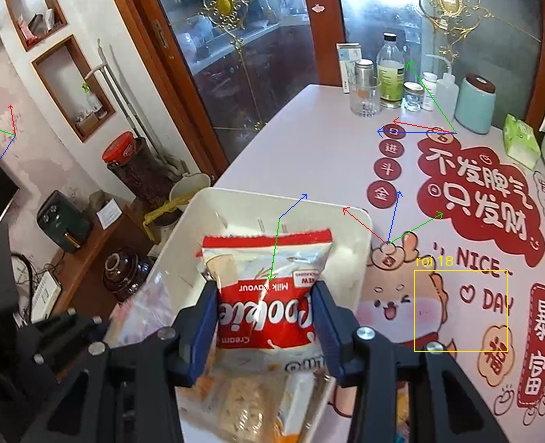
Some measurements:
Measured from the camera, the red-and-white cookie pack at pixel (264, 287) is 11cm away.
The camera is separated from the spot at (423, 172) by 39cm.
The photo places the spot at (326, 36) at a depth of 53cm.
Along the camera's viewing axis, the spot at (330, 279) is 32cm out.
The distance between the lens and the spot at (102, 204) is 117cm.
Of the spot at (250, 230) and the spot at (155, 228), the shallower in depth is the spot at (250, 230).
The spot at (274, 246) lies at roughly 12cm from the camera.
